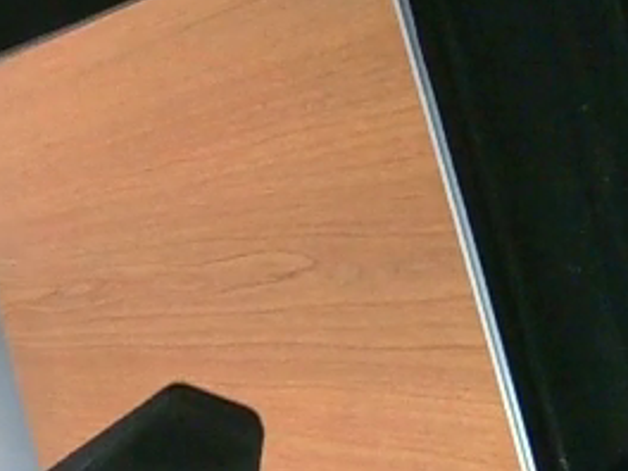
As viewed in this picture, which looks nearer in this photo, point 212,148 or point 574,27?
point 574,27

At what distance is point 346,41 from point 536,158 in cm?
9.2

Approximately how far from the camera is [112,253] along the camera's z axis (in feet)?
1.593

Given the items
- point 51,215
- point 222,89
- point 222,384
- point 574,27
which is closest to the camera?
point 574,27

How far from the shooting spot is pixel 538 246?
0.281m

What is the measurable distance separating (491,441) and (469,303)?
5.1 cm

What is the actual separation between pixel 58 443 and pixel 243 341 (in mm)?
239

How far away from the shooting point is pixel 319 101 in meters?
0.354

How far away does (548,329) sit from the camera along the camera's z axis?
0.928 feet

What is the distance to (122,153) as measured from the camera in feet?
1.500

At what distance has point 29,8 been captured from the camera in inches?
7.66

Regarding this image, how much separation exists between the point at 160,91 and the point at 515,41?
195 millimetres

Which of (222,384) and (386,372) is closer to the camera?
(386,372)

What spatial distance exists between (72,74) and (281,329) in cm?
17.8

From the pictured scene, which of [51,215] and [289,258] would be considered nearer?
[289,258]

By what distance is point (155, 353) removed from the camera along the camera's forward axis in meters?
0.481

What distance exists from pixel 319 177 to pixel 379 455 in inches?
4.47

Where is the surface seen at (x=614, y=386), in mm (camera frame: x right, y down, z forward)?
(83, 43, 276)

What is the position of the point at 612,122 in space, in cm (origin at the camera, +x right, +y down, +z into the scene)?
(7.5, -2.8, 25.8)

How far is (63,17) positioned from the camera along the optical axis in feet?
0.661

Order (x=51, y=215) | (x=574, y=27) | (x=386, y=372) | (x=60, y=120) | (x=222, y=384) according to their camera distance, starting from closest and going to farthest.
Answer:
(x=574, y=27) < (x=386, y=372) < (x=222, y=384) < (x=60, y=120) < (x=51, y=215)

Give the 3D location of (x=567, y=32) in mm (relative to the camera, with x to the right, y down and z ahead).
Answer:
(64, -52, 260)

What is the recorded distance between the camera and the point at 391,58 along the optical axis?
0.326m
